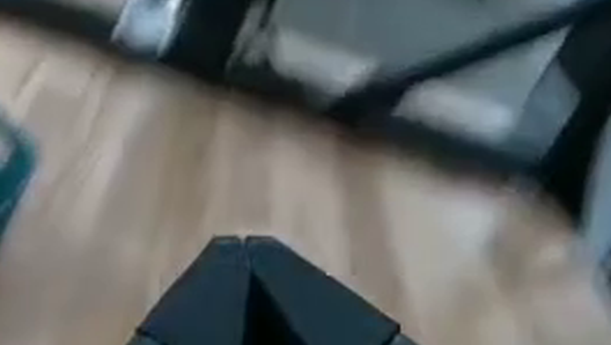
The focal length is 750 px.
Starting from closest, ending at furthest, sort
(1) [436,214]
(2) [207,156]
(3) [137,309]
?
(3) [137,309], (2) [207,156], (1) [436,214]

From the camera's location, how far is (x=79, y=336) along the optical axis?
1.275 feet

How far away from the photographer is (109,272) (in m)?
0.438

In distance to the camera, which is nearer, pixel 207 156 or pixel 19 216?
pixel 19 216

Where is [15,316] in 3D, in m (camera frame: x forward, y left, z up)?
(0.380, 0.153, -0.076)

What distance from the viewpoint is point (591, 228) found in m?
0.708

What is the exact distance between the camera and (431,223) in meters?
0.639

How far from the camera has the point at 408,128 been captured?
73.4 centimetres

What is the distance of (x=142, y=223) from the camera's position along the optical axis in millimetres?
488

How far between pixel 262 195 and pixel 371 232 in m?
0.088

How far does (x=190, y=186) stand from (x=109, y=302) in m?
0.145

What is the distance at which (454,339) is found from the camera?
520 mm

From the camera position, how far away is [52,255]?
42.9 centimetres

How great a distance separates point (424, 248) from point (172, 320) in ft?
1.759

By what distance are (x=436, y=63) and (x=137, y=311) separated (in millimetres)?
390

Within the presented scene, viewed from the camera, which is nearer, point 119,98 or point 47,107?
point 47,107

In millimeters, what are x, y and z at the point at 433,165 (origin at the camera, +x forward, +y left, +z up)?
(731, -116, 7)

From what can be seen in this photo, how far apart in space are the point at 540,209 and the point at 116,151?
40.8cm

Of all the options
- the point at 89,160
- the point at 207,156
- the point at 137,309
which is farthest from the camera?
the point at 207,156

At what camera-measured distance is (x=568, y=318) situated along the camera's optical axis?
0.599 meters

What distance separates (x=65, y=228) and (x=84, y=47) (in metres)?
0.260

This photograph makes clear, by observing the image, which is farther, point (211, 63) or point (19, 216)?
point (211, 63)

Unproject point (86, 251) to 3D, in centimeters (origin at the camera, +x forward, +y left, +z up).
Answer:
(44.3, 13.3, -4.8)
